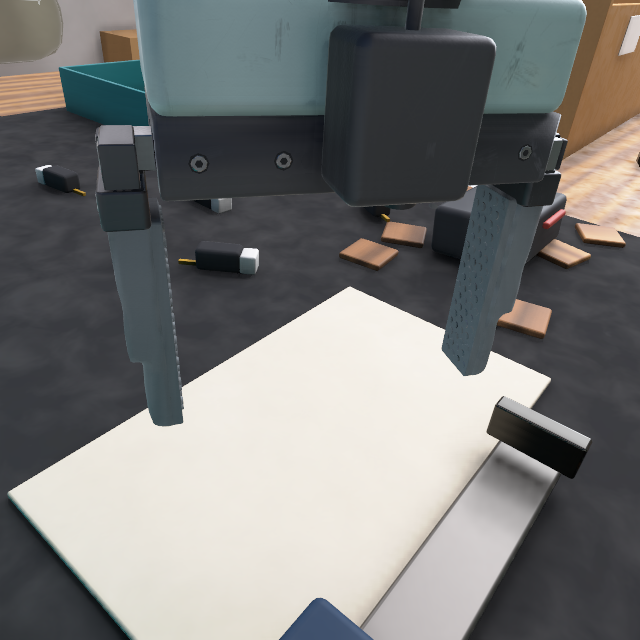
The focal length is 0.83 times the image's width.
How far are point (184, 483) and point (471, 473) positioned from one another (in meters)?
0.194

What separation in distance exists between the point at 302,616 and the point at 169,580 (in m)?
0.115

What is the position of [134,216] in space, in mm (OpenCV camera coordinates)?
(-49, -27, 140)

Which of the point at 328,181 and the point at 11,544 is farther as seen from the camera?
the point at 11,544

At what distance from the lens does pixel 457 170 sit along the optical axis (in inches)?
4.90

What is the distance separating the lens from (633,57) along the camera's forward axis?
1190 mm

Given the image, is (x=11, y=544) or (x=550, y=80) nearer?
(x=550, y=80)

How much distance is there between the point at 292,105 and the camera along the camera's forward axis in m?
0.126

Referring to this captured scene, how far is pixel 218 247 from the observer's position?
58.3 cm

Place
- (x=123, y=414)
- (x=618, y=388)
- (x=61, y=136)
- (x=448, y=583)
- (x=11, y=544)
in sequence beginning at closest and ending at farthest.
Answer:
(x=448, y=583), (x=11, y=544), (x=123, y=414), (x=618, y=388), (x=61, y=136)

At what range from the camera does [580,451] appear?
13.05 inches

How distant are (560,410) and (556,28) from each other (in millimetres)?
364

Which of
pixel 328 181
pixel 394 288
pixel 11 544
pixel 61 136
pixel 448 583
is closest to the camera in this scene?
pixel 328 181

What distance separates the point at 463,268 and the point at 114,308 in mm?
403

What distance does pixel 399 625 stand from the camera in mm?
270

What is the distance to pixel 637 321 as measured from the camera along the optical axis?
0.560m

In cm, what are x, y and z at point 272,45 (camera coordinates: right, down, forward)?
(-1.0, -6.0, 11.8)

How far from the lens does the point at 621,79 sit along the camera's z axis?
46.65 inches

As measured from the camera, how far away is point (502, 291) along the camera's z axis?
0.645ft

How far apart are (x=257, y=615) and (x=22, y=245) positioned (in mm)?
513

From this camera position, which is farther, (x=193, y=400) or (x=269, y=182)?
(x=193, y=400)

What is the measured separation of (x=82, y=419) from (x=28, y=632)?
6.02 inches

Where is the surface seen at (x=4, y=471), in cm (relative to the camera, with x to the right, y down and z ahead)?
(-20.9, 10.0, 35.4)
